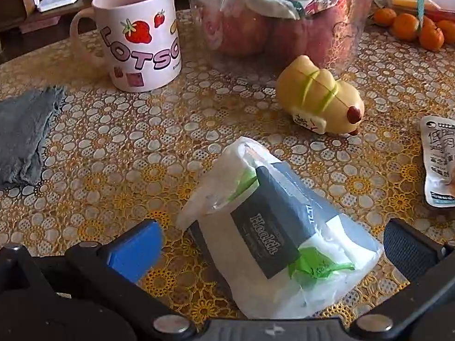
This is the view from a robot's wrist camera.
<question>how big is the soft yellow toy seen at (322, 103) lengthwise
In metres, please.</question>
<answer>0.074 metres</answer>
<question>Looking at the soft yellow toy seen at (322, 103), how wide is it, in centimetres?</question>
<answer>4.5 centimetres</answer>
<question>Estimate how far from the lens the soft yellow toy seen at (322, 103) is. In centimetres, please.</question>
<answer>26.1 centimetres</answer>
